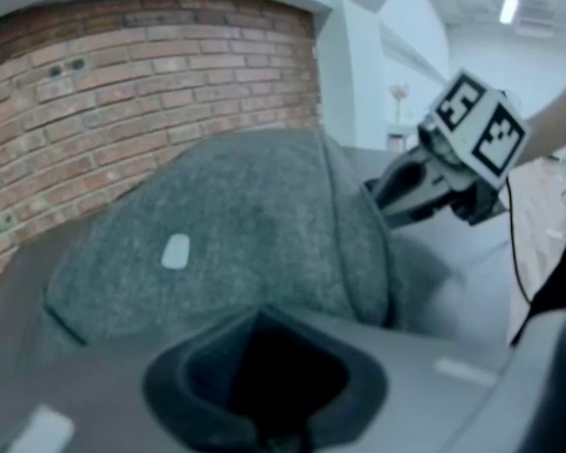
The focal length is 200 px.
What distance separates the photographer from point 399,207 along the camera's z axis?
0.685ft

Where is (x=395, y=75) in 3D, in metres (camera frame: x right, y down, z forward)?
(1.180, -1.455, 1.593)

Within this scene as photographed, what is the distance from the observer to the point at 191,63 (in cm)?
50.2

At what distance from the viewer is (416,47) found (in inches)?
56.06

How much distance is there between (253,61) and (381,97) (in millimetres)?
817

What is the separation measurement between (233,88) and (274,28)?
14.66 inches

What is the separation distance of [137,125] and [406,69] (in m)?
2.720

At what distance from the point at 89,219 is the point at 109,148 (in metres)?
0.221

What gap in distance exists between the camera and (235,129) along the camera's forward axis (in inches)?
27.96

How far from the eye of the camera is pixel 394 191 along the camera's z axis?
0.783 feet

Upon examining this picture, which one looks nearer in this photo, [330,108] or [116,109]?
[116,109]

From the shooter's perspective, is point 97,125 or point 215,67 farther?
point 215,67

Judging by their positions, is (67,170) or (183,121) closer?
(67,170)

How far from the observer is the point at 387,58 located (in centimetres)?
140.8

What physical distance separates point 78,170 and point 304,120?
0.970 meters

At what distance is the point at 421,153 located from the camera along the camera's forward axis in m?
0.209

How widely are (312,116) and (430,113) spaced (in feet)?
3.013

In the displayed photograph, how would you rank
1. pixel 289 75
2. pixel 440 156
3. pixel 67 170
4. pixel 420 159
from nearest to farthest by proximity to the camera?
pixel 440 156, pixel 420 159, pixel 67 170, pixel 289 75

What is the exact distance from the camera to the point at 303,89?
86.7 centimetres

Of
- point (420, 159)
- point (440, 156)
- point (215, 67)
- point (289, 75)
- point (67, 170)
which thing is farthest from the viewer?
point (289, 75)

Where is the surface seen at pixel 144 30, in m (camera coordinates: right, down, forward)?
(-0.404, -0.594, 0.355)

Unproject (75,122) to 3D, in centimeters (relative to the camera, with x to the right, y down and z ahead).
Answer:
(-57.1, -27.9, 34.2)

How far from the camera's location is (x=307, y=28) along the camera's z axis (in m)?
0.745
